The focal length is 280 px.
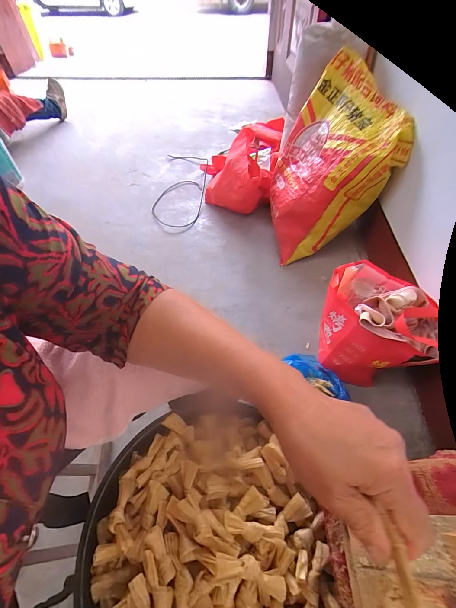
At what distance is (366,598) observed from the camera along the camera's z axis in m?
0.22

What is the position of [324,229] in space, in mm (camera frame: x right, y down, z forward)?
(341, -263, 988)

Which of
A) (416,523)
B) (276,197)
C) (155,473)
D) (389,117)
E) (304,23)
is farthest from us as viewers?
(304,23)

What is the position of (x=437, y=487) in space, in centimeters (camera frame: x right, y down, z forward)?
(20.9, 18.3, 27.8)

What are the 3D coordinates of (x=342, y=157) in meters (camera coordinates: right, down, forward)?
(0.358, -0.460, 0.874)

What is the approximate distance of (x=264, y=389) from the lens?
0.700ft

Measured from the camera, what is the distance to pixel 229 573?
0.28 meters

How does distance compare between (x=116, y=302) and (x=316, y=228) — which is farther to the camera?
(x=316, y=228)

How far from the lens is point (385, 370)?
0.83m

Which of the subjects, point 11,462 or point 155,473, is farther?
point 155,473

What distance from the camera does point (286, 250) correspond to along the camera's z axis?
105.3cm

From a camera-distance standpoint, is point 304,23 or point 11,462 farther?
point 304,23

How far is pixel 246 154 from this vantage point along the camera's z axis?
106.4 centimetres

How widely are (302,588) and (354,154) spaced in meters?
0.97

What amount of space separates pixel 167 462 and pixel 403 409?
0.67 m

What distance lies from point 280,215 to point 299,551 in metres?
0.95

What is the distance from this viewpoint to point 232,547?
11.71 inches

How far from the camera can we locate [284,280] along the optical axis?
997 mm

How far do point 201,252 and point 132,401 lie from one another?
0.84 m

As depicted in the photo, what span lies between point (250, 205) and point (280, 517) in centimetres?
106.9

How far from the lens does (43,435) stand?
0.20 meters

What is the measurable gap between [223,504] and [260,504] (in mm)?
46

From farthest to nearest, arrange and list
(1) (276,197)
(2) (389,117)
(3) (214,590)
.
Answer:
(1) (276,197) > (2) (389,117) > (3) (214,590)
